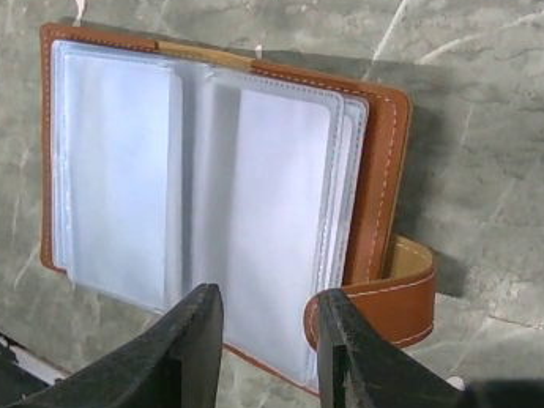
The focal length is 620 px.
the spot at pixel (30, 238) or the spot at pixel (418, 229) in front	The spot at pixel (418, 229)
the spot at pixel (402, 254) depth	7.0 inches
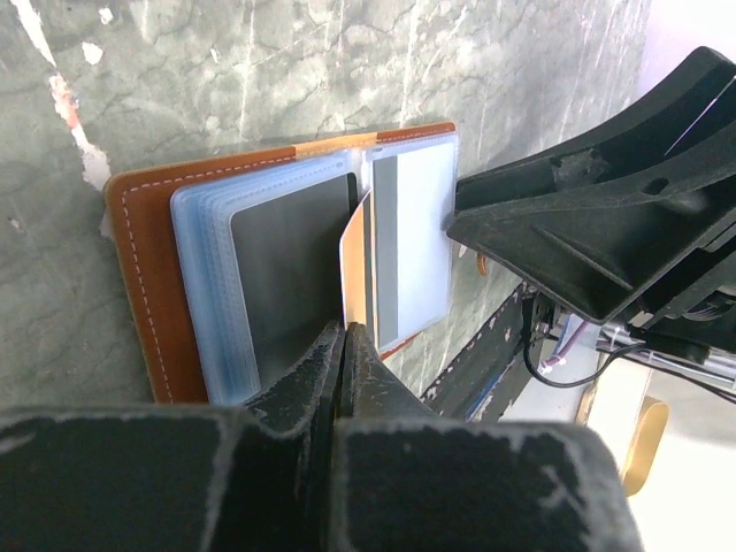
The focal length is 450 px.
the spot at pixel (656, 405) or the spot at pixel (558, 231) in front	The spot at pixel (558, 231)
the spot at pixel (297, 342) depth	5.9 inches
